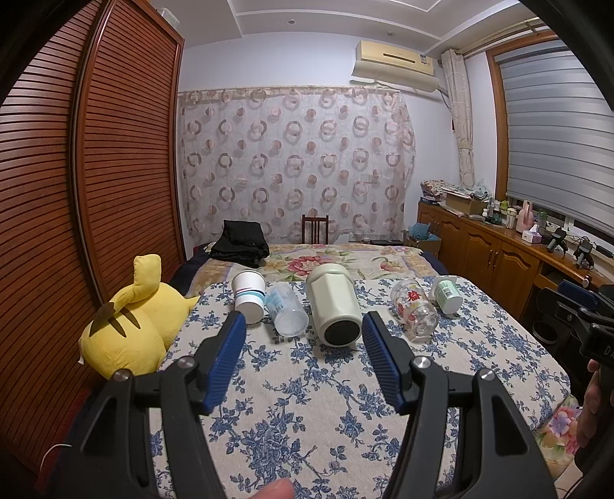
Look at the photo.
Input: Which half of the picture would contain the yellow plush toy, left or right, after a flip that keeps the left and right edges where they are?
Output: Left
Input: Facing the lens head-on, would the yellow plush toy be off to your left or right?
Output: Right
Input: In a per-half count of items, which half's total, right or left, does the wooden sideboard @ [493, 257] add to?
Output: Right
